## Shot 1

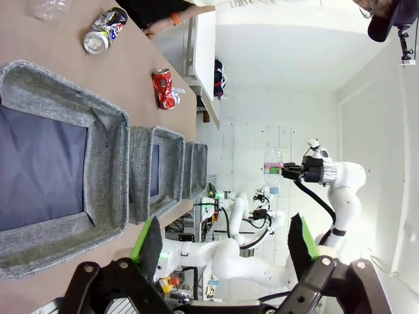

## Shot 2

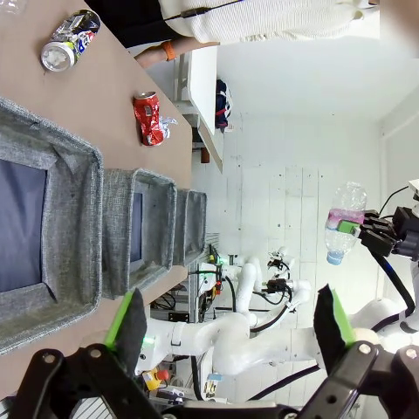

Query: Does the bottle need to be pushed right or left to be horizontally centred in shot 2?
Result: Left
